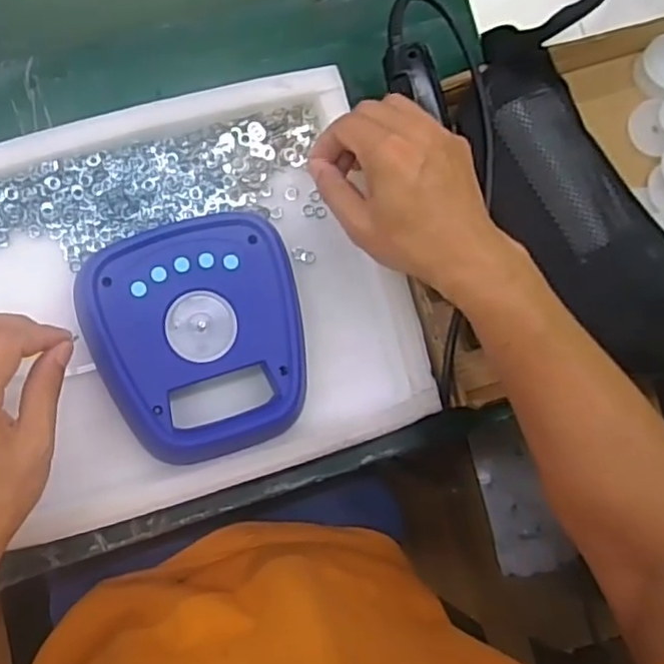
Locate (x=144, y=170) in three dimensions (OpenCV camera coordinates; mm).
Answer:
(-152, -127, 476)

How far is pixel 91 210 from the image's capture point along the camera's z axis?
0.46 m

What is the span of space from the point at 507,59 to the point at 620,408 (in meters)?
0.30

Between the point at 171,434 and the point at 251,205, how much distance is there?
19.4cm

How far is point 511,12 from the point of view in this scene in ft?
2.06

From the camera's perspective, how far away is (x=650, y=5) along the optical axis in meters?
0.65

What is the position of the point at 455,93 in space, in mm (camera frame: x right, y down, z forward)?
(90, -196, 554)

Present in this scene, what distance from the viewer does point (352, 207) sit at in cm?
45.8

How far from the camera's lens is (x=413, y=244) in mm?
439

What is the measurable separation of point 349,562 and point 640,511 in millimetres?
247

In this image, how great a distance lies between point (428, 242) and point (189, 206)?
0.610ft

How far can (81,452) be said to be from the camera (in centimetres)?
44.3

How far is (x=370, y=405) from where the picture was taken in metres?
0.51

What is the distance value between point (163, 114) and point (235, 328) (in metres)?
0.18

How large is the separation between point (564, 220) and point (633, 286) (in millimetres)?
73

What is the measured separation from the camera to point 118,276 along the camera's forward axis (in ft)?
1.42

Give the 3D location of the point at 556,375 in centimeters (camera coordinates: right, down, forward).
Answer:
(13.6, 2.8, 45.8)

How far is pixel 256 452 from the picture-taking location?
1.543 feet
